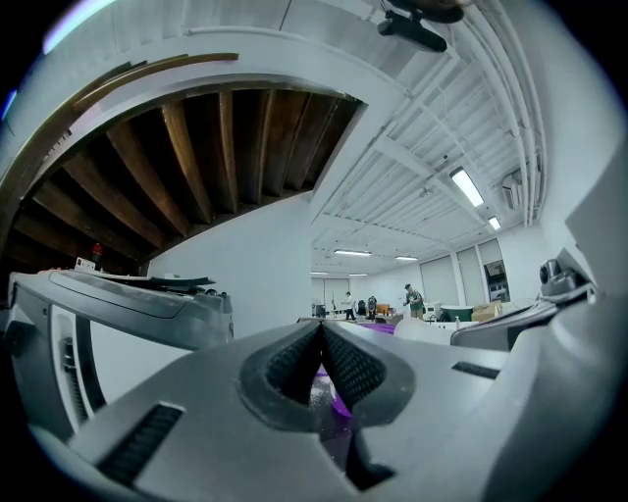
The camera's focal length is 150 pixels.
Find the depth of point (452, 284).
Answer:
4.14 m
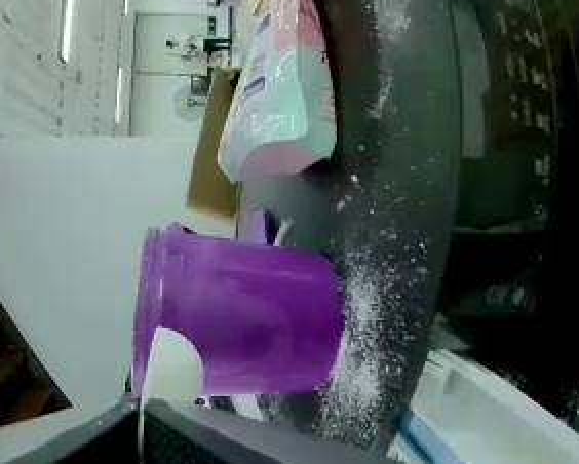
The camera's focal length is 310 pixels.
Find the depth of point (81, 261).
Answer:
1.35 m
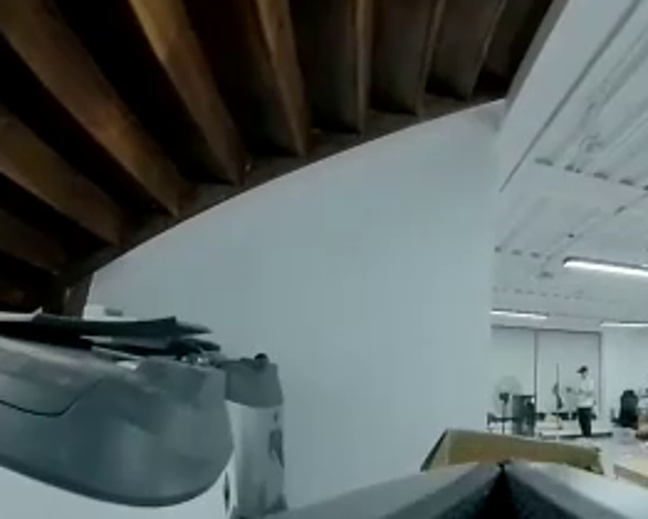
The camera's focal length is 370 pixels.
Find the depth of point (518, 100).
Answer:
1.52 m
